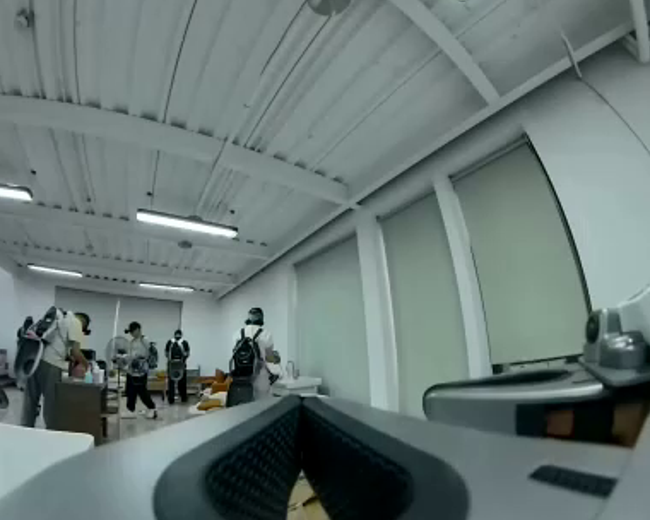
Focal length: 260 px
[INFO] the point at (372, 76) → the point at (500, 127) length (m): 1.1
[INFO] the point at (447, 158) z distance from camera (m): 2.2
[INFO] the point at (57, 265) camera depth (m): 3.3
[INFO] the point at (281, 257) distance from lens (m): 4.3
[INFO] the point at (481, 113) depth (from camera) (m): 1.7
[INFO] more distant: the point at (382, 106) or the point at (372, 76): point at (382, 106)
[INFO] distance from camera to the point at (500, 127) (m): 1.8
[INFO] Euclidean distance the point at (481, 113) to the point at (382, 106) (m): 0.8
